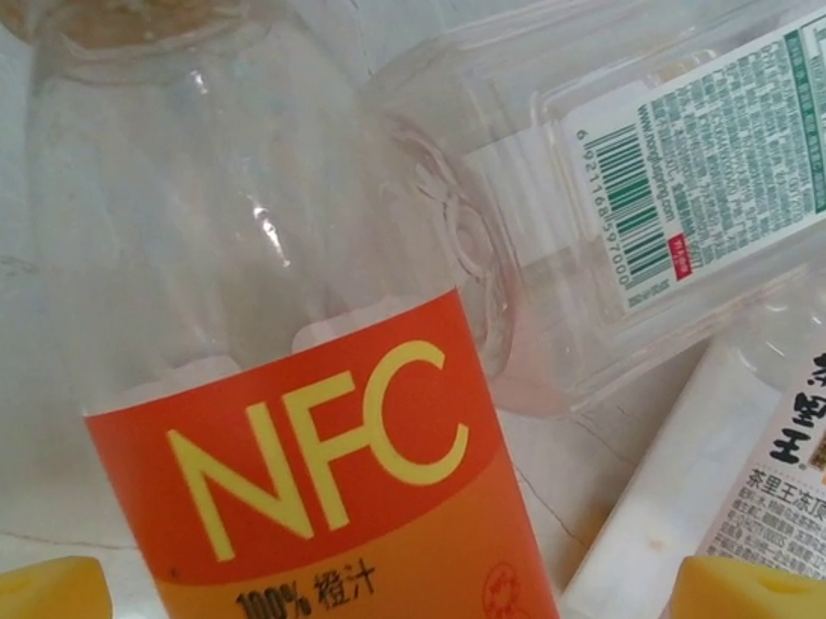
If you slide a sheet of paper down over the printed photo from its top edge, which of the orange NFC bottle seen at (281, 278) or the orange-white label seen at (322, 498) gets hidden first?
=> the orange NFC bottle
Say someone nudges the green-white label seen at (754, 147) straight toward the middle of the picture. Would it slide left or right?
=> left
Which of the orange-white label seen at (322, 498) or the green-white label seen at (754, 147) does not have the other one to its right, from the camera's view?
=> the green-white label
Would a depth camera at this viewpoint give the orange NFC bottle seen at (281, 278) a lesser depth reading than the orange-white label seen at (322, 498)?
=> no
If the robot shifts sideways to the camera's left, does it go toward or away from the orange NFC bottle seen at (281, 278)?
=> toward
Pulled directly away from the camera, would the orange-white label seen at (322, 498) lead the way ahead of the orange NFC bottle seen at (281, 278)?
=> no
